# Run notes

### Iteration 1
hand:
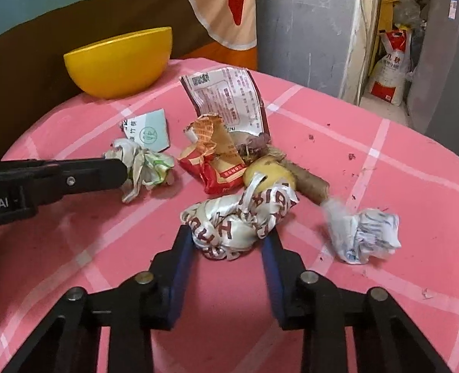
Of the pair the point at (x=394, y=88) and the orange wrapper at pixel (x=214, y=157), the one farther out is the point at (x=394, y=88).
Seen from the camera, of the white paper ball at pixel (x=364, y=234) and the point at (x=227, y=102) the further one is the point at (x=227, y=102).
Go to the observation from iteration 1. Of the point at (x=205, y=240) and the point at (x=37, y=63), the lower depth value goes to the point at (x=205, y=240).
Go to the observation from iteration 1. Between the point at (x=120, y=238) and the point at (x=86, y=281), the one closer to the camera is the point at (x=86, y=281).

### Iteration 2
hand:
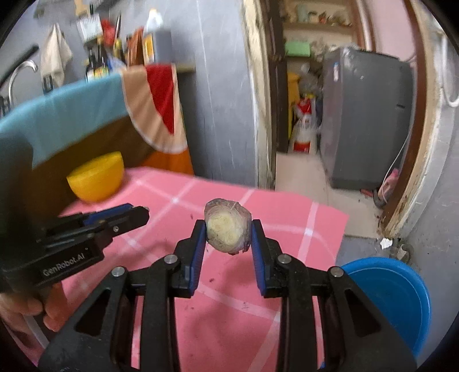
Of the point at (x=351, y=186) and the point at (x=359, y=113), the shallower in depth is the point at (x=359, y=113).
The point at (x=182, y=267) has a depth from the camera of 7.2 centimeters.
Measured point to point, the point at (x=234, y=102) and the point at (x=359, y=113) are 65.9 centimeters apart.
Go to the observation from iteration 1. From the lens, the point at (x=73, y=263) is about 11.1 centimeters away.
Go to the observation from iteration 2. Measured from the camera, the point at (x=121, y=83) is 30.4 centimeters away.
